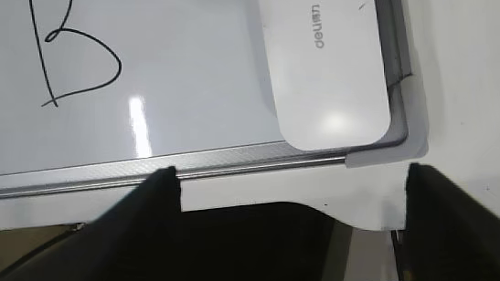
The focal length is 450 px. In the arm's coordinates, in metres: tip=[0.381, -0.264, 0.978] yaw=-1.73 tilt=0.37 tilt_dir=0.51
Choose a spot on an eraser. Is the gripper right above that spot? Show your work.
Eraser: pixel (320, 26)
Where the gripper would land: (339, 117)
Error right in the image ≈ -0.011 m
Error up in the image ≈ 0.049 m
Image right, in the arm's axes = (cos(yaw), sin(yaw)) = (cos(-1.73), sin(-1.73)) = (-0.159, -0.987)
Image up, in the arm's axes = (-sin(yaw), cos(yaw)) = (0.987, -0.159)
Move = error right × image right + error up × image up = -0.011 × (-0.159, -0.987) + 0.049 × (0.987, -0.159) = (0.050, 0.003) m
New position = tip + move = (0.381, -0.264) + (0.050, 0.003) = (0.431, -0.261) m
Length of the move = √(0.050² + 0.003²) = 0.050 m
Lined up (within 0.02 m)? 0.050 ≥ 0.02, so no
